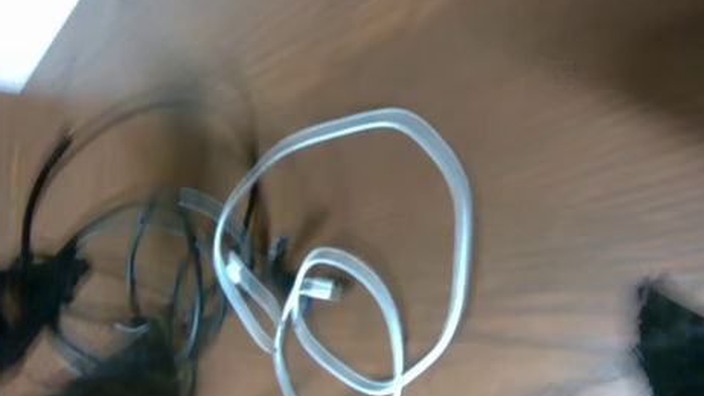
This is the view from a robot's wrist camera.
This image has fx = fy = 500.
Question: Depth of the spot at [645, 107] from the viewer in mm? A rough figure will do.
Answer: 175

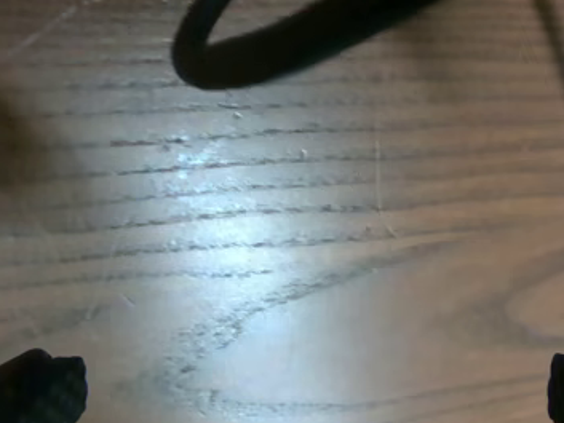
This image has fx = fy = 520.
Question: Depth of the spot at [358, 195] from the viewer in mm? A rough figure will do.
Answer: 142

